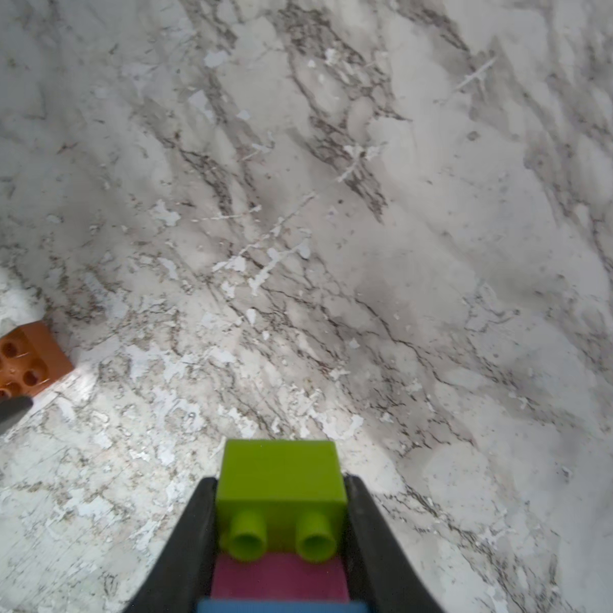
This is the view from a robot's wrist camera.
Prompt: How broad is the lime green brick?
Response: 3.0 cm.

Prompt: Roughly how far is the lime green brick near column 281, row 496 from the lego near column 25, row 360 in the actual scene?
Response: 15.4 cm.

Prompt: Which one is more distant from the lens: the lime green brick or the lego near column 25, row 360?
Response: The lego.

